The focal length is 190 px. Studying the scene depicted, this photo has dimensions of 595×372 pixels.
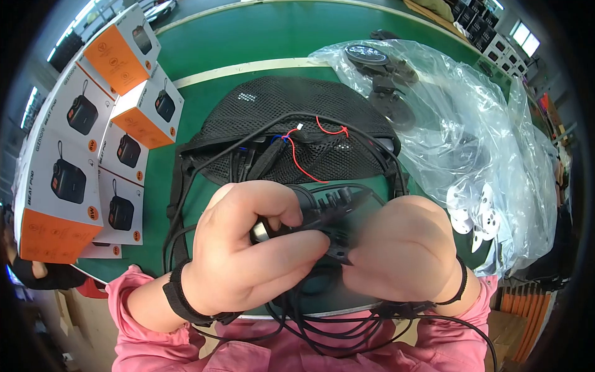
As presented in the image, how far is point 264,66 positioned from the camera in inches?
12.07

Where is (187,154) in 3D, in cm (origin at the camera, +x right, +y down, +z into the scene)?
(-15.8, -4.7, 24.2)

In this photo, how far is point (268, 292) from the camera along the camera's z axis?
107mm

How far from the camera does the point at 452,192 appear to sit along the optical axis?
0.242m

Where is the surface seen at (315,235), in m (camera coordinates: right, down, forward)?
(0.010, 0.026, 0.099)

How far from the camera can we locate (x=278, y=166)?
232 millimetres

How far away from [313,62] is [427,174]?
0.913 ft

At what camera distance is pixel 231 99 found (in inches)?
8.90

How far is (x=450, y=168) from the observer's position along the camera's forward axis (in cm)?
23.4

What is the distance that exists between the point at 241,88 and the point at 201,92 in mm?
144

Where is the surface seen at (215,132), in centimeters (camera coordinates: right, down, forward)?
(-9.3, -6.2, 20.0)

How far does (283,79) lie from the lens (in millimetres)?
238

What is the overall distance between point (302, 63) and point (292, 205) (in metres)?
0.320

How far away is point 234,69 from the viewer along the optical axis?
0.308m

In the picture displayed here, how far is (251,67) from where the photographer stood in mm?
306
